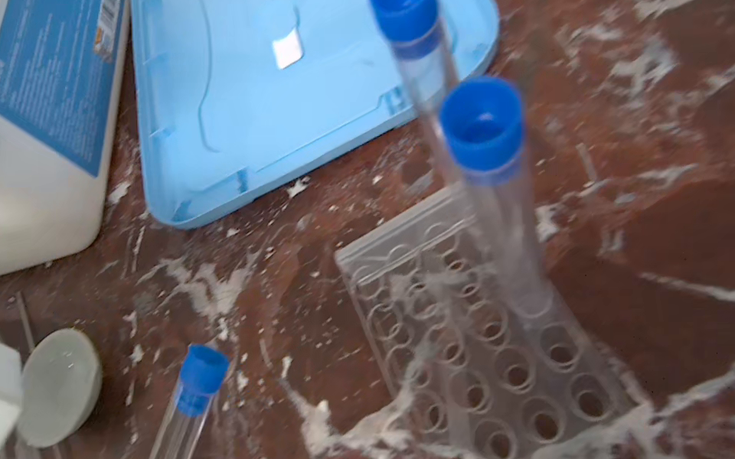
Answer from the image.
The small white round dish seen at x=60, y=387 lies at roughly 30.8 cm from the camera.
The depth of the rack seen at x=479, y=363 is 25.0 cm.
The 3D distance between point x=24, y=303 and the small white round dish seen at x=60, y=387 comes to 10.2 cm.
